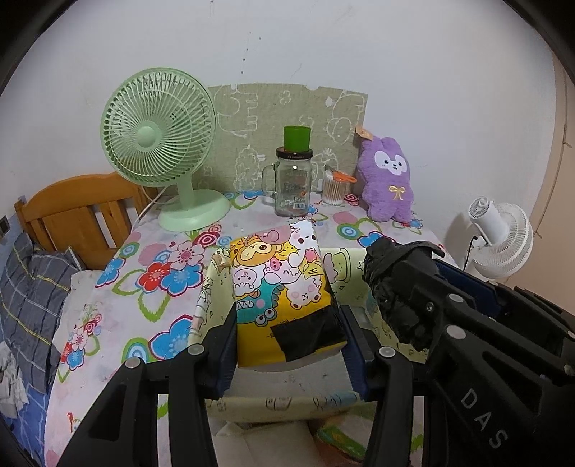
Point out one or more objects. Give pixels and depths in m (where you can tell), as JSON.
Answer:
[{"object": "purple plush rabbit", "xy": [390, 180], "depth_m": 0.447}, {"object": "white flowered cloth", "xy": [162, 273], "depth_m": 0.326}, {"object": "wooden headboard", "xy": [72, 212]}, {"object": "white floor fan", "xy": [503, 241]}, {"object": "mint-green desk fan", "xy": [158, 144], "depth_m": 0.268}]

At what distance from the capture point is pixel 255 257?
116mm

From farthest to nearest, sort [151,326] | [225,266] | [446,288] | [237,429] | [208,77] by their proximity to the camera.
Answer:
[208,77], [151,326], [225,266], [237,429], [446,288]

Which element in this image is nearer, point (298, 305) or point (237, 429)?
point (298, 305)

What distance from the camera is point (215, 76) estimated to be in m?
0.375

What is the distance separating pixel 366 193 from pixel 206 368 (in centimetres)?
49.6

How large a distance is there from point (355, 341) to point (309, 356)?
2.1 cm

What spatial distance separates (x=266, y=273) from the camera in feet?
0.359

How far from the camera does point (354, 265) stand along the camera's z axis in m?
0.244

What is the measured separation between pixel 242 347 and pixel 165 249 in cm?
35.7

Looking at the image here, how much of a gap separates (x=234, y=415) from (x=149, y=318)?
0.218m

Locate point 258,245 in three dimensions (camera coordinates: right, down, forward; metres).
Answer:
(-0.017, -0.003, 0.120)

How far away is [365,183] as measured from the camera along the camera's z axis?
49.2cm

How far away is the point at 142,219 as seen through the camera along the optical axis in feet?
1.493

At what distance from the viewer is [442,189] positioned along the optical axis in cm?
59.1

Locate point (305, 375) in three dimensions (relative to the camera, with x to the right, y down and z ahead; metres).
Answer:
(0.017, 0.134, 0.211)

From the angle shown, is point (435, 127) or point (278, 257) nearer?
point (278, 257)

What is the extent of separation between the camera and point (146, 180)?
32.0 centimetres
